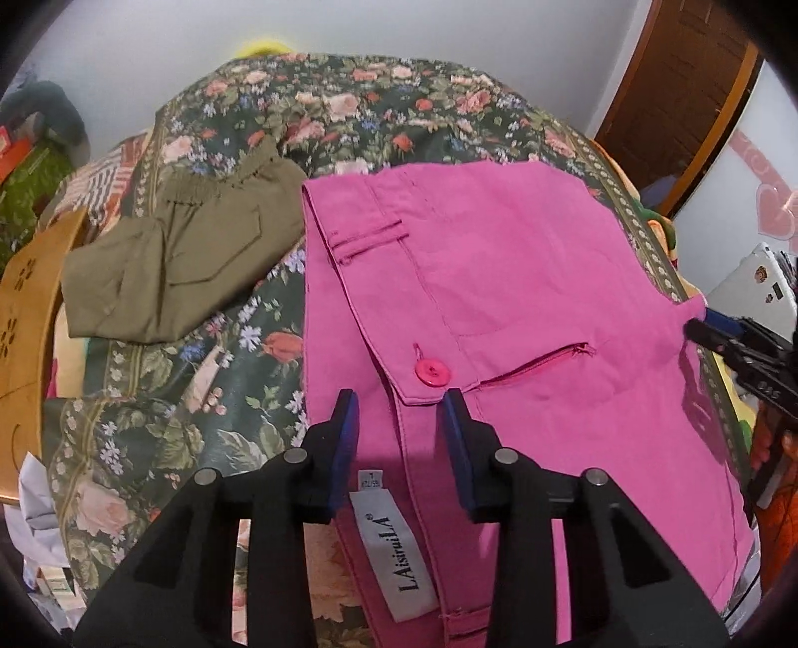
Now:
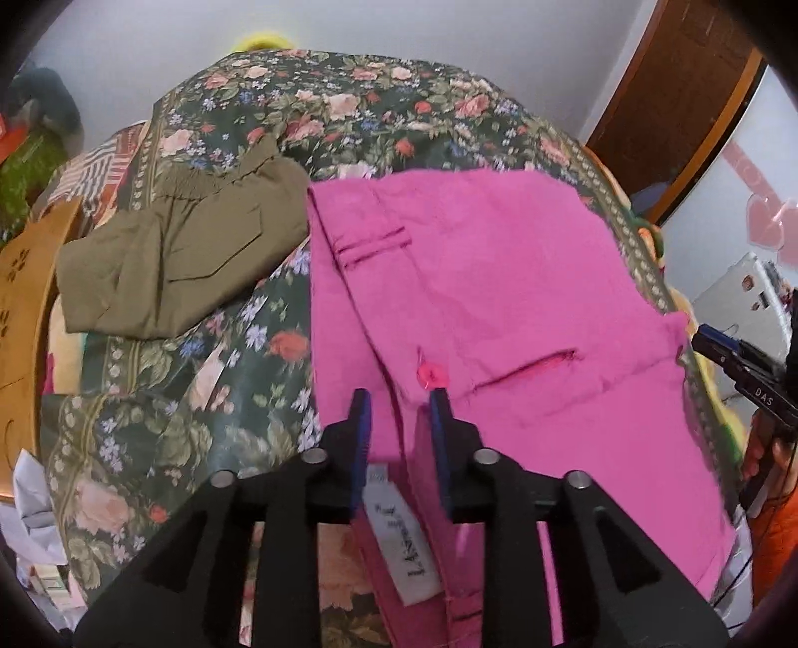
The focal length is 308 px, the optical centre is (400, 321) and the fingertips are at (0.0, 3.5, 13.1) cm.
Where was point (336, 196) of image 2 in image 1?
[331, 192]
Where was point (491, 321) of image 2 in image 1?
[494, 314]
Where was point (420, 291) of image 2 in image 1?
[418, 285]
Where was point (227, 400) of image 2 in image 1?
[219, 401]
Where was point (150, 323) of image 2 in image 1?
[151, 327]
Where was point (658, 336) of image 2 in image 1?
[672, 328]
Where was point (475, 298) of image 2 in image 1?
[476, 291]
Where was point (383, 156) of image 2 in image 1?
[380, 151]
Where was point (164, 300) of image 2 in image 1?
[166, 305]
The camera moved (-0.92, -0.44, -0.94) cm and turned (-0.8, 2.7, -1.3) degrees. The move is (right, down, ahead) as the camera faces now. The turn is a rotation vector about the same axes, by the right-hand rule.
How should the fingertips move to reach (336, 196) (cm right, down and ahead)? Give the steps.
Match in image 1: (331, 192)
Lens distortion: small
Corrected for the turn = (331, 192) rotated by (0.8, -2.7, 1.3) degrees = (318, 184)
Disparity in x = 318 - 336 = -18 px
Pixels from centre = 318 - 400 = -82 px
Depth = (focal length × move right - pixels from centre × move ahead) / disparity = (308 × (-0.92) - (-82) × (-0.94)) / (-18) = (-283.36 - 77.08) / (-18) = -360.44 / (-18) = 20.0 cm
Right of the camera ≈ -4.4 cm
Down from the camera ≈ -8.8 cm
Offset = (right, down, depth) - fingertips = (-4.4, -8.8, 20.0) - (0.0, 3.5, 13.1) = (-4.4, -12.3, 6.9) cm
Between the fingers? no
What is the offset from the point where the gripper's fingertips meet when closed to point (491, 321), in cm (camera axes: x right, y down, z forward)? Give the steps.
Match in image 1: (494, 314)
Lens distortion: small
Corrected for the turn = (494, 314) rotated by (0.8, -2.7, 1.3) degrees = (479, 312)
Disparity in x = 479 - 491 = -12 px
Pixels from centre = 479 - 400 = 79 px
Depth = (focal length × move right - pixels from centre × move ahead) / disparity = (308 × (-0.92) - 79 × (-0.94)) / (-12) = (-283.36 - (-74.26)) / (-12) = -209.1 / (-12) = 17.4 cm
Right of the camera ≈ 5.3 cm
Down from the camera ≈ 0.0 cm
Offset = (right, down, depth) - fingertips = (5.3, 0.0, 17.4) - (0.0, 3.5, 13.1) = (5.3, -3.5, 4.3) cm
Between the fingers? no
